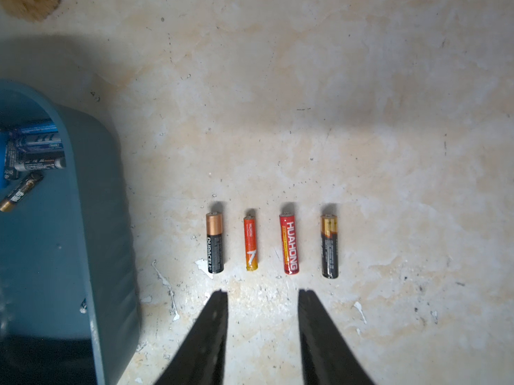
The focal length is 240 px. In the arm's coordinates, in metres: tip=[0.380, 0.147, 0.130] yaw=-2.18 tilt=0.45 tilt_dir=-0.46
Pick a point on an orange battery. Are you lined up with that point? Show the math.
Orange battery: at (249, 222)
Going straight down, the gripper lands at: (265, 229)
Gap right in the picture ≈ -0.015 m
Gap up in the picture ≈ 0.008 m
Picture right, in the arm's axes = (cos(yaw), sin(yaw)) = (cos(-2.18), sin(-2.18)) = (-0.572, -0.820)
Picture up, in the arm's axes = (-sin(yaw), cos(yaw)) = (0.820, -0.572)
Move = gap right × picture right + gap up × picture up = -0.015 × (-0.572, -0.820) + 0.008 × (0.820, -0.572) = (0.015, 0.008) m
New position = tip + move = (0.380, 0.147) + (0.015, 0.008) = (0.395, 0.155) m
Length of the move = √(0.015² + 0.008²) = 0.017 m
Lined up (within 0.02 m)? 0.017 < 0.02, so yes
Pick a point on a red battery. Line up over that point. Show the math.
Red battery: at (291, 263)
Going straight down, the gripper lands at: (265, 229)
Gap right in the picture ≈ 0.021 m
Gap up in the picture ≈ -0.023 m
Picture right, in the arm's axes = (cos(yaw), sin(yaw)) = (cos(-2.18), sin(-2.18)) = (-0.572, -0.820)
Picture up, in the arm's axes = (-sin(yaw), cos(yaw)) = (0.820, -0.572)
Move = gap right × picture right + gap up × picture up = 0.021 × (-0.572, -0.820) + (-0.023) × (0.820, -0.572) = (-0.031, -0.004) m
New position = tip + move = (0.380, 0.147) + (-0.031, -0.004) = (0.349, 0.143) m
Length of the move = √((-0.031)² + (-0.004)²) = 0.031 m
Lined up already (within 0.02 m)? 0.031 ≥ 0.02, so no
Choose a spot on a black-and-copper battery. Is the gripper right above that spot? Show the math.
Black-and-copper battery: at (328, 220)
Going straight down, the gripper lands at: (265, 229)
Gap right in the picture ≈ 0.051 m
Gap up in the picture ≈ 0.010 m
Picture right, in the arm's axes = (cos(yaw), sin(yaw)) = (cos(-2.18), sin(-2.18)) = (-0.572, -0.820)
Picture up, in the arm's axes = (-sin(yaw), cos(yaw)) = (0.820, -0.572)
Move = gap right × picture right + gap up × picture up = 0.051 × (-0.572, -0.820) + 0.010 × (0.820, -0.572) = (-0.021, -0.048) m
New position = tip + move = (0.380, 0.147) + (-0.021, -0.048) = (0.359, 0.099) m
Length of the move = √((-0.021)² + (-0.048)²) = 0.052 m
Lined up (within 0.02 m)? 0.052 ≥ 0.02, so no
